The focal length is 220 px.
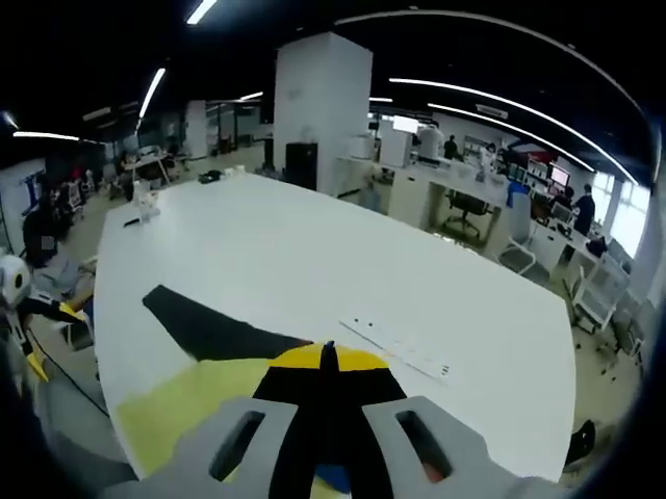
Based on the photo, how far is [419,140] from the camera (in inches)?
148.38

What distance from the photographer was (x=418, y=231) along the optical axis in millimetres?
881

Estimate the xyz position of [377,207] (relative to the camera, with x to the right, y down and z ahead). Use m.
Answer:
(0.590, -0.523, 2.665)

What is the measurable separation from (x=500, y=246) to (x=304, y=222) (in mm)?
1734

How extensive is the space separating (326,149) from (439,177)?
148.8cm

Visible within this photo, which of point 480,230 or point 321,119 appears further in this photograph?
point 480,230

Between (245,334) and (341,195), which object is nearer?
(245,334)

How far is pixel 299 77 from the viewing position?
2367 millimetres

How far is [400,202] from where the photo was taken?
222.9cm

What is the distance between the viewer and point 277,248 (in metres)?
0.704

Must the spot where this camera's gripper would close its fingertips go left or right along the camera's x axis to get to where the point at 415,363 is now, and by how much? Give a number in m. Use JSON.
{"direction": "right", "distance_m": 0.162}

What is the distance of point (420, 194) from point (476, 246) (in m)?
1.168

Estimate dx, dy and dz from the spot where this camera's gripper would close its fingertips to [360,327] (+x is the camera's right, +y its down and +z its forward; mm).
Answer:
(56, 117, 331)

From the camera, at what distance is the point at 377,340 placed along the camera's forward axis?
430 millimetres

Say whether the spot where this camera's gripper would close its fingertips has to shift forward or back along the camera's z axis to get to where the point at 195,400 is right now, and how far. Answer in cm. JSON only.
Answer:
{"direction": "forward", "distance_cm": 13.7}

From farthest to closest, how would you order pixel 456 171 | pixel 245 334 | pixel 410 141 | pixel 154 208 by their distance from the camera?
pixel 410 141
pixel 456 171
pixel 154 208
pixel 245 334

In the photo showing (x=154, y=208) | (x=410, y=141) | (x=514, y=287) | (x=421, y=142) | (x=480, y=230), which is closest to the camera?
(x=514, y=287)

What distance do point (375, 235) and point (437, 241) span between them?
0.863ft

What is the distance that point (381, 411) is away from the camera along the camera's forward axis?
52 millimetres

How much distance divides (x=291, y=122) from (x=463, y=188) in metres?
2.416

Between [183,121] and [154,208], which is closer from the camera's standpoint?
[154,208]

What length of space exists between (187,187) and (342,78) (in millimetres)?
2495

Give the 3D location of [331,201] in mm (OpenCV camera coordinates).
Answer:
(9, -246, 1106)

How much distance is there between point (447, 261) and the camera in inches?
27.54

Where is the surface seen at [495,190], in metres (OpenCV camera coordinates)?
(1.616, -0.572, 1.643)

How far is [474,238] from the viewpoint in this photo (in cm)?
260.4

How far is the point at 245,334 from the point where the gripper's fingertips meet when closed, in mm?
367
